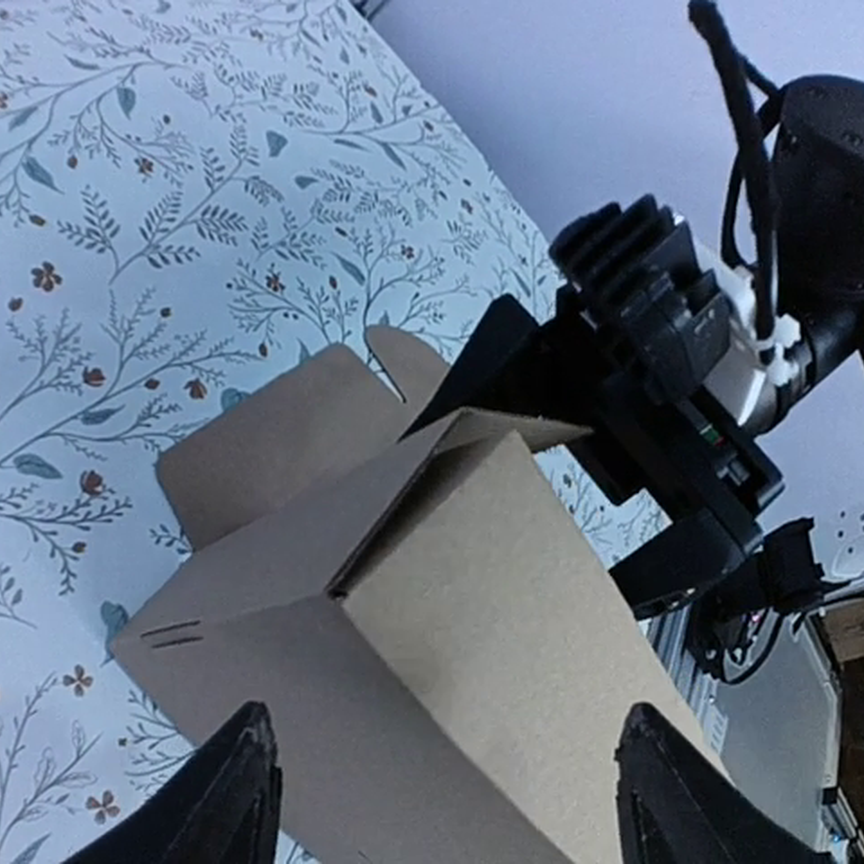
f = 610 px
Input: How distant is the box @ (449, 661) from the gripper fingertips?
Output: 0.022 m
